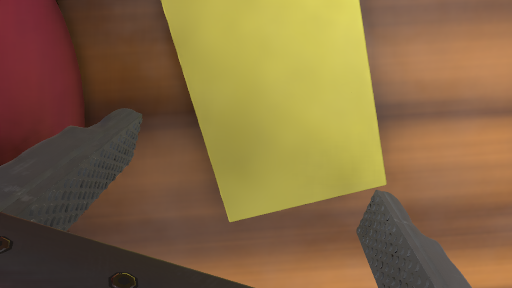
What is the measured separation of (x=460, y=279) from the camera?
0.127 m

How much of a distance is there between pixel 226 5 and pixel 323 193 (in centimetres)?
11.0

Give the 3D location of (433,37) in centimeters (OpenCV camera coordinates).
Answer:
(10.0, -6.0, 22.7)

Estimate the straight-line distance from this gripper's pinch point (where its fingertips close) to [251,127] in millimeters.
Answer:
31

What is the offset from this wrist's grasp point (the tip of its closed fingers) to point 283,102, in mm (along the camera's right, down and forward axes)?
(15, -35, 18)

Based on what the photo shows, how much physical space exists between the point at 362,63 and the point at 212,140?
3.33 inches

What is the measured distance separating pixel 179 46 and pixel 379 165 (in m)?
0.121

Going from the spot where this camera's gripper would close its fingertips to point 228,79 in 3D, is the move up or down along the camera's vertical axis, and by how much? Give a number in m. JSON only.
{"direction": "up", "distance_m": 0.046}

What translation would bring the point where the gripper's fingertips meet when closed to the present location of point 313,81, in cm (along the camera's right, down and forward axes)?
(3.0, -4.5, 1.5)

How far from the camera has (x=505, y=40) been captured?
22.9 centimetres

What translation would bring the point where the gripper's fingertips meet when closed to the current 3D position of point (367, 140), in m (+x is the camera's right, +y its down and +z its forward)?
(0.060, -0.016, 0.027)

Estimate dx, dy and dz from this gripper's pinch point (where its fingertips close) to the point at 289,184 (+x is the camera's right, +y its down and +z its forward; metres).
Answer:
(0.019, 0.008, 0.033)

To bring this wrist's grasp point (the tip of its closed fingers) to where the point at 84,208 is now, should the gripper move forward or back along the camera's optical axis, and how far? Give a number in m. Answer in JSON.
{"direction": "back", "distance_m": 0.051}

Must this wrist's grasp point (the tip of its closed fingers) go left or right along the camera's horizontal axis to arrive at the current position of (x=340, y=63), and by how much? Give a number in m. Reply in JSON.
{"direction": "right", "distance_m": 0.043}

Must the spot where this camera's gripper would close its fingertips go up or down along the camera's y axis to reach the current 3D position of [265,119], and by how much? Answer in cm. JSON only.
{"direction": "up", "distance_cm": 2.7}

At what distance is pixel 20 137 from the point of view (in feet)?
0.499

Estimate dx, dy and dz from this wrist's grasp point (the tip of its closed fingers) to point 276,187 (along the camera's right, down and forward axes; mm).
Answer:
(12, 9, 33)

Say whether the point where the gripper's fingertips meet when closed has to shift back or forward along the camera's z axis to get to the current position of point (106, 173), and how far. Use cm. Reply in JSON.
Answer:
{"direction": "back", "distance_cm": 3.8}

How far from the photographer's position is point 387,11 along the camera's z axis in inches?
8.71

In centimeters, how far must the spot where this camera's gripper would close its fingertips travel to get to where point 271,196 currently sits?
3.9
